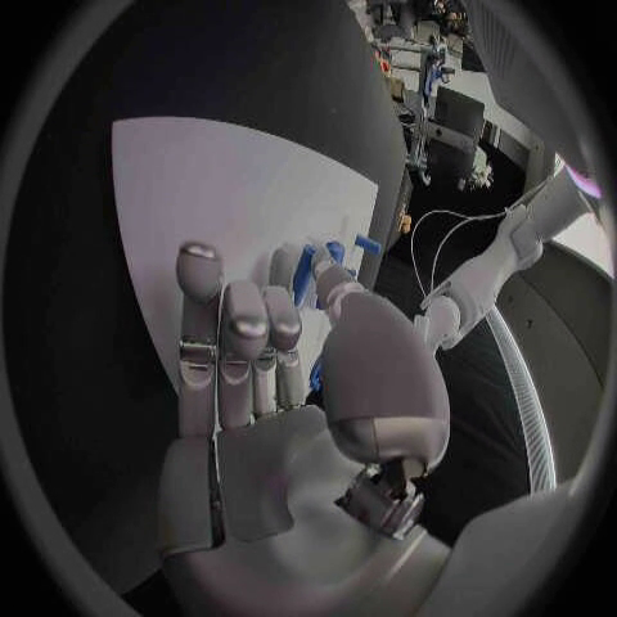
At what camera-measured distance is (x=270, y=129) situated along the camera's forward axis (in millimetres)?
87

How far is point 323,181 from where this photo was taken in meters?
0.150

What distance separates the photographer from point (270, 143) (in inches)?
3.62

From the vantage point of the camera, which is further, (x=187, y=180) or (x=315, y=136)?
(x=315, y=136)

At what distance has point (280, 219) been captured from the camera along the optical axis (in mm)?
125

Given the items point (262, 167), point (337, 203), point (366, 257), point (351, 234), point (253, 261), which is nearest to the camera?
point (262, 167)

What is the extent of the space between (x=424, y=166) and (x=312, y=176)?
1166 mm

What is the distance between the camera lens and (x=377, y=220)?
0.376m

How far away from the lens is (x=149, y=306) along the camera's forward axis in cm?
6.9

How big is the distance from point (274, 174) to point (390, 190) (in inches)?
17.42

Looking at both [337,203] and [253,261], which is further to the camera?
[337,203]

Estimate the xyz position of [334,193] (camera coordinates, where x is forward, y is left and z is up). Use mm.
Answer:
(173, -34, 101)

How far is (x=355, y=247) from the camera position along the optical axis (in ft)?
0.938

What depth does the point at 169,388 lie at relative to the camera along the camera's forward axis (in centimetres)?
9.5

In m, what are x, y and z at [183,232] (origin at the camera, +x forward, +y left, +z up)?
(0.072, 0.062, 0.031)

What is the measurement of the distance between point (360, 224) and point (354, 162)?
9.6 cm

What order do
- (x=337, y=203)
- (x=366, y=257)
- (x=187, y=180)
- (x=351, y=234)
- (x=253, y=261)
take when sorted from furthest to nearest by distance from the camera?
1. (x=366, y=257)
2. (x=351, y=234)
3. (x=337, y=203)
4. (x=253, y=261)
5. (x=187, y=180)

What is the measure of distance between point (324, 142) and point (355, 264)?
21.7 cm

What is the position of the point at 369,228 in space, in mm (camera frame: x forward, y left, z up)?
(343, -142, 139)

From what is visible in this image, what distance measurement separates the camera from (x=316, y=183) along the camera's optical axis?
143 millimetres

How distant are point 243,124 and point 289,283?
4.47 inches

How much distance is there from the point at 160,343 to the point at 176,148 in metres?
0.084

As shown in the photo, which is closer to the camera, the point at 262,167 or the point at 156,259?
the point at 156,259
